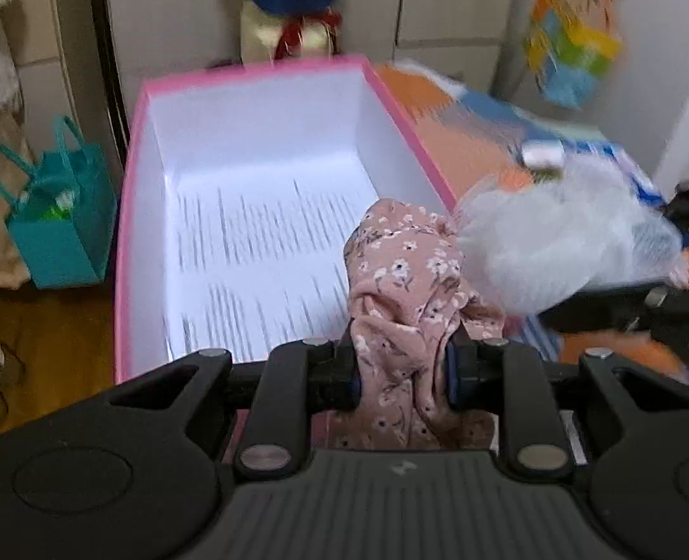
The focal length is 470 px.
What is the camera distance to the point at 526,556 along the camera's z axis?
45 millimetres

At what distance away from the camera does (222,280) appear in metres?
0.377

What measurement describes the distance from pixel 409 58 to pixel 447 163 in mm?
827

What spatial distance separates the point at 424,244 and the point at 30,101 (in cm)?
132.2

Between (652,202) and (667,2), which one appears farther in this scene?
(667,2)

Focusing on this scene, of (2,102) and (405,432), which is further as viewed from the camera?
(2,102)

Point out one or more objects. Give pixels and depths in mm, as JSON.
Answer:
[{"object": "pink floral cloth", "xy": [411, 288], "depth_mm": 131}, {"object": "empty pink box", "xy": [142, 174], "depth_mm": 327}]

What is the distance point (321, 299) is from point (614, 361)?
28.7 centimetres

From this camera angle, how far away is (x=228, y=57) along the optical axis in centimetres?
101.7

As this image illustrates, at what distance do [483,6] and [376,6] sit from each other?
0.321m

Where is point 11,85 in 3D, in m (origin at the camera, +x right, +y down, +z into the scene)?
(-0.875, -0.445, 0.913)

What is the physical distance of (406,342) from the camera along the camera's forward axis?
12.0 cm

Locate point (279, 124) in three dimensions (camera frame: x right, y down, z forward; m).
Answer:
(-0.063, -0.144, 0.425)

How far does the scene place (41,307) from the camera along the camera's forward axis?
112.6 centimetres

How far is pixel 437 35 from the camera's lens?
113.5cm

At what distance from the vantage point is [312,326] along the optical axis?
0.351m

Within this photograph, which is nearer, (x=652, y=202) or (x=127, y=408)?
(x=127, y=408)

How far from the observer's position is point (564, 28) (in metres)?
0.803
